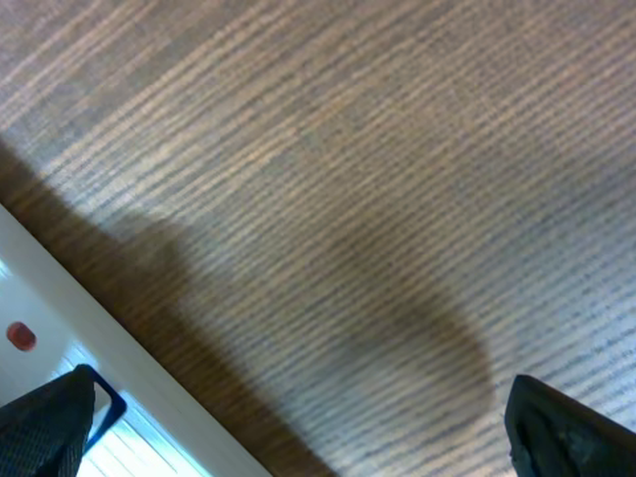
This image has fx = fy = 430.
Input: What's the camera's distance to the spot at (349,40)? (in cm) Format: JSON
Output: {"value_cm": 10.6}
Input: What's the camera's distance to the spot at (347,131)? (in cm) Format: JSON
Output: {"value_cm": 10.7}
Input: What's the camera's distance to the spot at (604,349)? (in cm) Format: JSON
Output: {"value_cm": 10.3}
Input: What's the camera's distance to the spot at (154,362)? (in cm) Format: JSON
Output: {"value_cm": 11.7}
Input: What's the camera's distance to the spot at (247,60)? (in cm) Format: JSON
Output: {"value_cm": 10.9}
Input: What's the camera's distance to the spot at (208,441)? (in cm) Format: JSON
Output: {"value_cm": 10.7}
